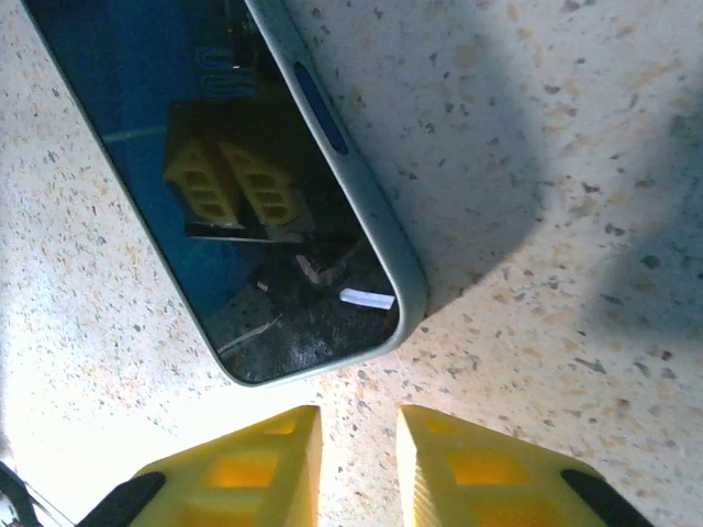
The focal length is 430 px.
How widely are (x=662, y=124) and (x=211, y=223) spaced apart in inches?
3.92

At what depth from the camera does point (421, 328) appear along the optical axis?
0.100 m

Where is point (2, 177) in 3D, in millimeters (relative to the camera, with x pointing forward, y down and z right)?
(195, -42, -161)

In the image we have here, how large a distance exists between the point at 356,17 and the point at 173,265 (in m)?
0.084

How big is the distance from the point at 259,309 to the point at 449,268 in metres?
0.053

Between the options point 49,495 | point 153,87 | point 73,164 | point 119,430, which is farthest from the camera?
point 49,495

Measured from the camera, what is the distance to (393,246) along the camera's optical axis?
0.090 m

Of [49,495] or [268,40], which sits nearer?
[268,40]

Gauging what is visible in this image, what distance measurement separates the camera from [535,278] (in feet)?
0.272

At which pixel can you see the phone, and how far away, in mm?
(221, 165), 107 mm

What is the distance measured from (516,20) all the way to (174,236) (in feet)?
0.328

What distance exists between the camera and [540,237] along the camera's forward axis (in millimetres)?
80

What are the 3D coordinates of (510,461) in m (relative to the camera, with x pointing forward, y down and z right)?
(0.068, 0.031, 0.025)

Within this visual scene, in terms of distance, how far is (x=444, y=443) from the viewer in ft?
0.239

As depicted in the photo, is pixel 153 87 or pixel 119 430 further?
pixel 119 430

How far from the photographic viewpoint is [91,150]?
150 mm

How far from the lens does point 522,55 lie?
0.238ft

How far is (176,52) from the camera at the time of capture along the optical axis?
0.343 ft
